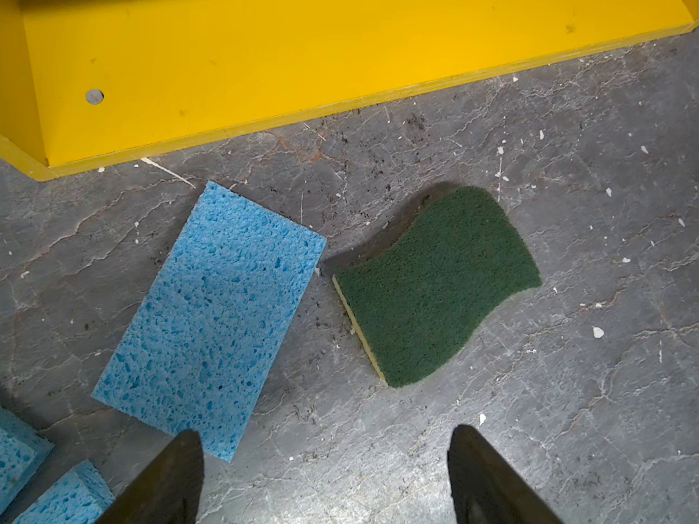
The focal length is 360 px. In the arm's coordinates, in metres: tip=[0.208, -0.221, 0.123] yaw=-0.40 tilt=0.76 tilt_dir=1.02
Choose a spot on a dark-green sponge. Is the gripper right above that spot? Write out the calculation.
Dark-green sponge: at (436, 282)
Spot straight below the gripper: (299, 405)
Offset right in the picture ≈ 0.075 m
Offset up in the picture ≈ 0.062 m
Picture right, in the arm's axes = (cos(yaw), sin(yaw)) = (cos(-0.40), sin(-0.40)) = (0.921, -0.389)
Picture up, in the arm's axes = (-sin(yaw), cos(yaw)) = (0.389, 0.921)
Move = offset right × picture right + offset up × picture up = 0.075 × (0.921, -0.389) + 0.062 × (0.389, 0.921) = (0.093, 0.028) m
Target = tip + move = (0.208, -0.221) + (0.093, 0.028) = (0.301, -0.193) m
Distance to move = √(0.093² + 0.028²) = 0.097 m
Lined up (within 0.02 m)? 0.097 ≥ 0.02, so no
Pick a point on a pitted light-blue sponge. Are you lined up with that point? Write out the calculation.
Pitted light-blue sponge: at (211, 317)
Spot straight below the gripper: (299, 405)
Offset right in the picture ≈ -0.049 m
Offset up in the picture ≈ 0.043 m
Picture right, in the arm's axes = (cos(yaw), sin(yaw)) = (cos(-0.40), sin(-0.40)) = (0.921, -0.389)
Picture up, in the arm's axes = (-sin(yaw), cos(yaw)) = (0.389, 0.921)
Move = offset right × picture right + offset up × picture up = -0.049 × (0.921, -0.389) + 0.043 × (0.389, 0.921) = (-0.028, 0.059) m
Target = tip + move = (0.208, -0.221) + (-0.028, 0.059) = (0.180, -0.162) m
Distance to move = √((-0.028)² + 0.059²) = 0.065 m
Lined up (within 0.02 m)? 0.065 ≥ 0.02, so no
